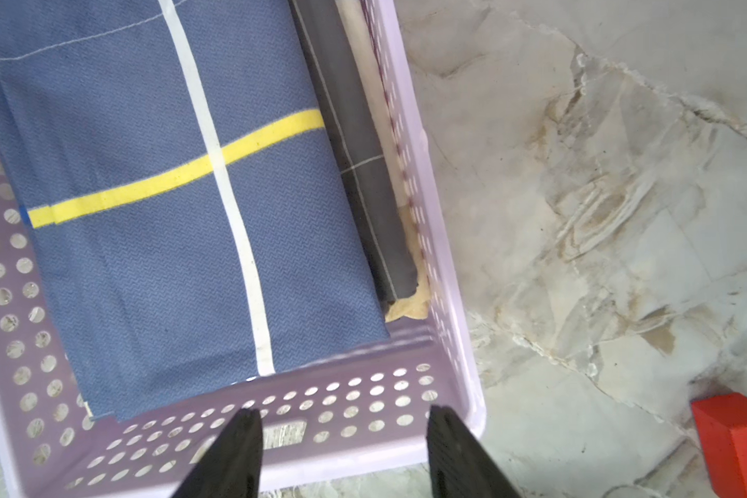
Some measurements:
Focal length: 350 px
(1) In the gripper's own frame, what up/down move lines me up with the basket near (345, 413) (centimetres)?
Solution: down 7 cm
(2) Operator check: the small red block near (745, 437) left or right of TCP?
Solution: right
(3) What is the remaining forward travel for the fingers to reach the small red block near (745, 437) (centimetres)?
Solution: 7 cm
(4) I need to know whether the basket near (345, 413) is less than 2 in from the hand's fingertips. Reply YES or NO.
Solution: NO
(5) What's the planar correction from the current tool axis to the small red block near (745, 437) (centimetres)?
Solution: right 23 cm; down 10 cm
